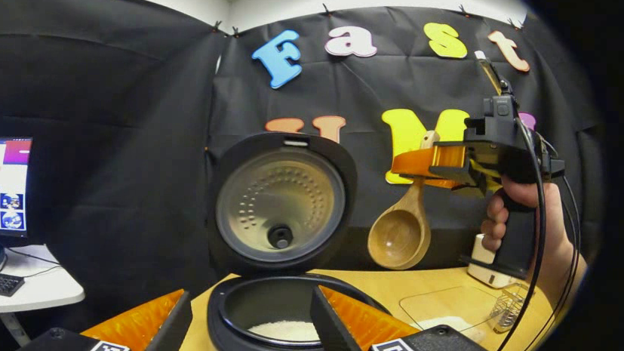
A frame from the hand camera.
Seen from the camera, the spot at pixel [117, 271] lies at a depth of 602 mm.
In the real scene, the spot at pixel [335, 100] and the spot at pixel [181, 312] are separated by 884 mm, point to point.
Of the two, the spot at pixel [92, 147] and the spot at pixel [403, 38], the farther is the spot at pixel [403, 38].
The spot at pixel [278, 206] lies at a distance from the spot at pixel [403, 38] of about 949 mm.
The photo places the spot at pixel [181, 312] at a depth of 97 mm.
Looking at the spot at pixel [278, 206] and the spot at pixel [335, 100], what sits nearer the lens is the spot at pixel [278, 206].
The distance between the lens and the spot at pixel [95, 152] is 577 mm.
